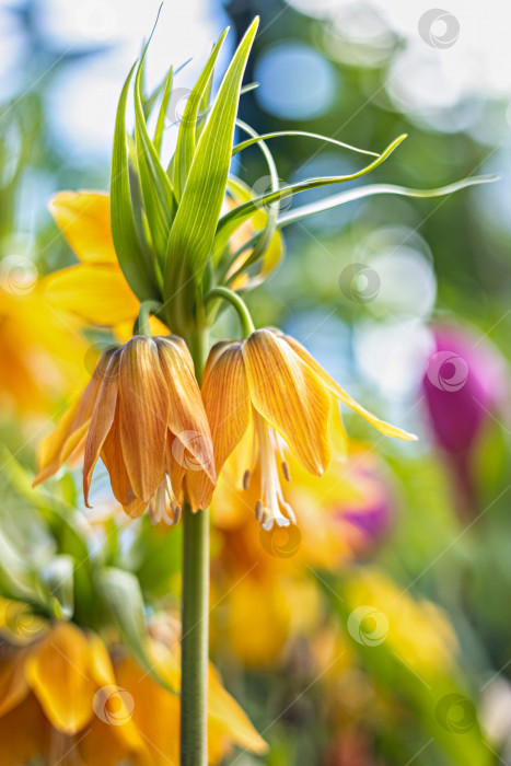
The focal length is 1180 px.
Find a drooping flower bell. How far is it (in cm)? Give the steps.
Pixel: (275, 409)
Edge pixels: (242, 341), (292, 521)
Size in the image = √((292 - 242)² + (521 - 341)²) = 187 px
Physical size ≈ 6.0 cm
Depth = focal length · physical size / size in the image = 1180 · 6.0 / 187 = 37.9 cm
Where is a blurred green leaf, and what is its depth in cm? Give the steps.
Pixel: (128, 614)
Edge pixels: (109, 567), (170, 691)
Size in the image = √((170 - 109)² + (691 - 567)²) = 138 px
Physical size ≈ 4.9 cm
Depth = focal length · physical size / size in the image = 1180 · 4.9 / 138 = 41.9 cm
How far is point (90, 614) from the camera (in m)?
0.460
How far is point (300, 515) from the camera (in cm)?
60.5
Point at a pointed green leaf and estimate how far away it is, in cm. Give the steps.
Pixel: (204, 189)
Edge pixels: (171, 325), (256, 19)
Size in the image = √((256 - 171)² + (325 - 19)²) = 318 px
Physical size ≈ 9.6 cm
Depth = focal length · physical size / size in the image = 1180 · 9.6 / 318 = 35.6 cm
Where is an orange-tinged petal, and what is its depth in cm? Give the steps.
Pixel: (143, 415)
Edge pixels: (139, 336), (146, 500)
Size in the image = √((146 - 139)² + (500 - 336)²) = 164 px
Physical size ≈ 5.1 cm
Depth = focal length · physical size / size in the image = 1180 · 5.1 / 164 = 36.7 cm
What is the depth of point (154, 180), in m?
0.378
